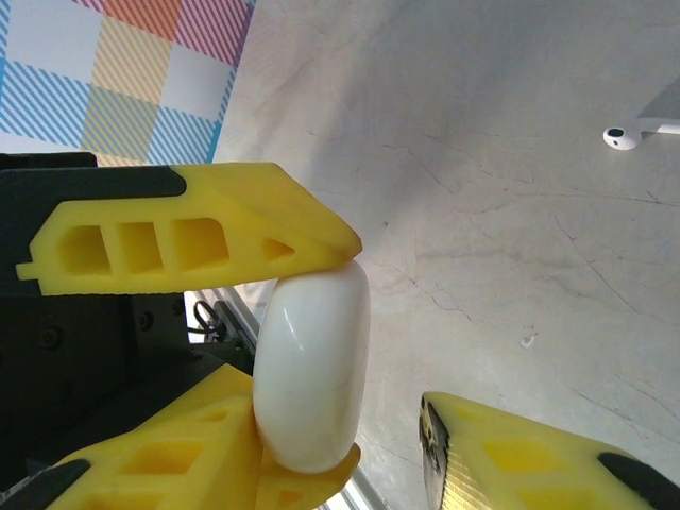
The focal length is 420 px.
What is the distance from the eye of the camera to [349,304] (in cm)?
8.2

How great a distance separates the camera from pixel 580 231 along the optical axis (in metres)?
0.215

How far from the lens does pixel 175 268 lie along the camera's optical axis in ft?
0.269

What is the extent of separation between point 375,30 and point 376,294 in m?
0.226

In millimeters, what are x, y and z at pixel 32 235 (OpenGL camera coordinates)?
(-59, 4, -80)

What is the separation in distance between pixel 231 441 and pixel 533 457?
51 mm

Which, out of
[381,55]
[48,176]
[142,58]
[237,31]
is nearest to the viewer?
[48,176]

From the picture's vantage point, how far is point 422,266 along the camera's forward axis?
11.57 inches

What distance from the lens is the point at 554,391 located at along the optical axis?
218mm

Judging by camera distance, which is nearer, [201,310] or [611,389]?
[611,389]

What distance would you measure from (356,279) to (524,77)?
0.223 m

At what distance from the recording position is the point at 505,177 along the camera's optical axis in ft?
0.822

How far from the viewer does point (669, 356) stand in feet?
0.597

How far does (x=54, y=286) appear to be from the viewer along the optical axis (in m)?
0.083

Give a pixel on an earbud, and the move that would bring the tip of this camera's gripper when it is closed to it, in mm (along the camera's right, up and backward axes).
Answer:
(616,136), offset (132, 92, -103)

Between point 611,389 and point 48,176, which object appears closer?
point 48,176

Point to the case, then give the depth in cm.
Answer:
(313, 362), 7.6 cm

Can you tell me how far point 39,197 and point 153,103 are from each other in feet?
1.929

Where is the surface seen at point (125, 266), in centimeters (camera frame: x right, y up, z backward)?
(-4.1, -0.2, -8.1)
